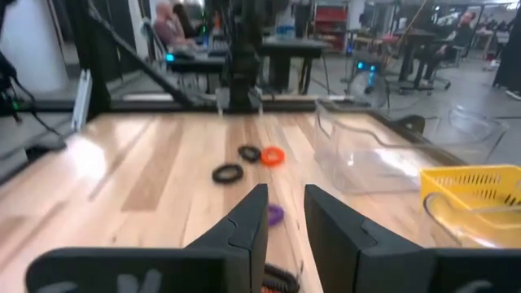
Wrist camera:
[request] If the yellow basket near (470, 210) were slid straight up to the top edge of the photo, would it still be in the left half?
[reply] No.
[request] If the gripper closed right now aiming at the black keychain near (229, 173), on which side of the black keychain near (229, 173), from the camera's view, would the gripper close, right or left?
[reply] Right.
